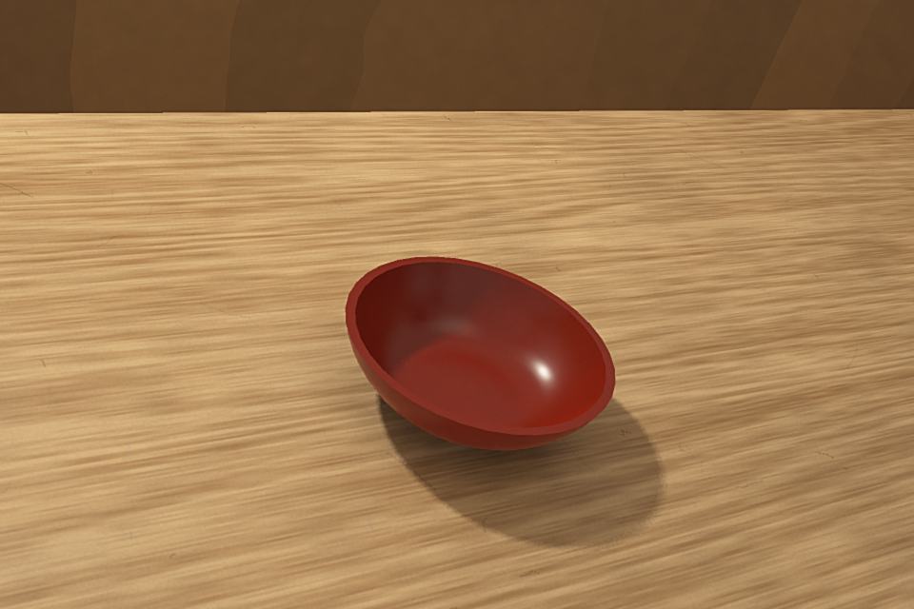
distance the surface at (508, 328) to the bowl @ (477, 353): 0.5 inches
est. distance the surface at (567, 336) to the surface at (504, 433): 2.6 inches
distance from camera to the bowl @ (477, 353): 15.9 inches
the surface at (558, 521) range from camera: 14.0 inches
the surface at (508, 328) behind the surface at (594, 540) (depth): 2.2 inches
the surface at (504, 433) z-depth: 13.5 inches
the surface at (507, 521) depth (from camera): 13.7 inches
